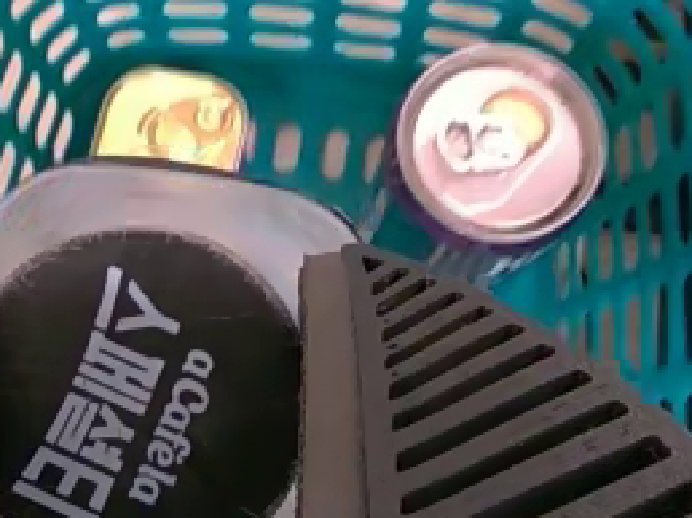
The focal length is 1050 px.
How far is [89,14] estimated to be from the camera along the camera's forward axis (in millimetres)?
393

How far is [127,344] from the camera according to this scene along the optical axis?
0.366 ft

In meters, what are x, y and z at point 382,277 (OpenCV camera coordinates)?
(0.004, 0.002, 0.116)

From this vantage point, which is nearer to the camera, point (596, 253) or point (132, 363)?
point (132, 363)

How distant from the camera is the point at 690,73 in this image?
1.034 feet

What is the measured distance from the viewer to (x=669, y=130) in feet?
1.067

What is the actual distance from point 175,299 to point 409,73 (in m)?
0.332

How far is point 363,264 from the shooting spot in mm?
119

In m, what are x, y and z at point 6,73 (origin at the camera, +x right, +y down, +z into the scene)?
(-0.120, -0.065, 0.357)

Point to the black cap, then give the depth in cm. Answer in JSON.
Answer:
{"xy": [132, 403], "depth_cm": 11.1}

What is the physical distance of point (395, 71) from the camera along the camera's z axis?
43.1 centimetres

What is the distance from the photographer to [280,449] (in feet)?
0.370

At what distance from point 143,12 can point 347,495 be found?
34.5 cm

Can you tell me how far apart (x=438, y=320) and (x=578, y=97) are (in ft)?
0.632

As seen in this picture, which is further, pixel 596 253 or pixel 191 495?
pixel 596 253

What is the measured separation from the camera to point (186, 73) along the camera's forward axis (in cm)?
39.4

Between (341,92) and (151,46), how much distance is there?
0.083 meters
